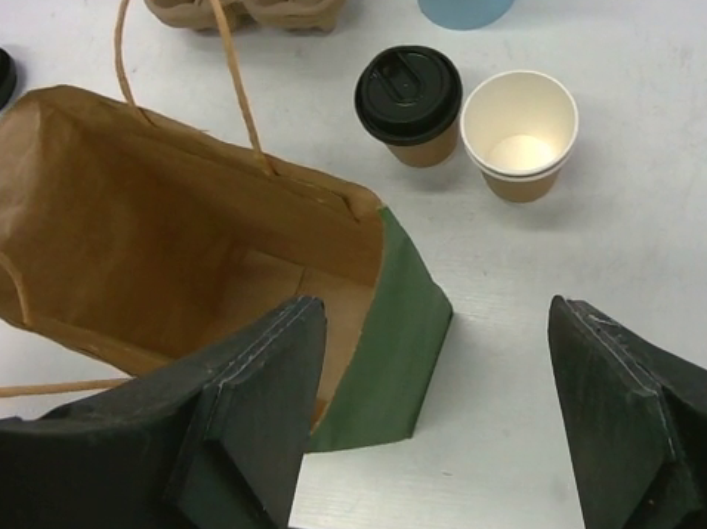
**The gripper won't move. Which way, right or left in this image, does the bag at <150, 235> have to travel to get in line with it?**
Right

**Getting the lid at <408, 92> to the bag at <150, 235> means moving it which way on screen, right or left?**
Left

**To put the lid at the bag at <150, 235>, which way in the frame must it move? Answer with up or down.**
Down

